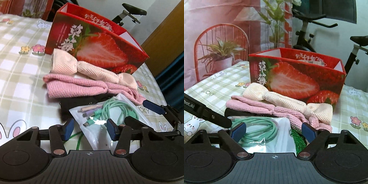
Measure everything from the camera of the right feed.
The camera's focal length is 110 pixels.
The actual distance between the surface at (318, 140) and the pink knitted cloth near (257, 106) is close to 20.2 cm.
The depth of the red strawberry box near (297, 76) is 28.6 cm.
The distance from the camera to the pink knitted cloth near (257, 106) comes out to 25.7 cm.
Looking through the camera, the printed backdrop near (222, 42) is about 58.4 cm away.
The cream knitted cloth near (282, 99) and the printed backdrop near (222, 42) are 59.7 cm apart.
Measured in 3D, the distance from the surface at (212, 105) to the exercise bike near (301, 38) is 110.0 cm.
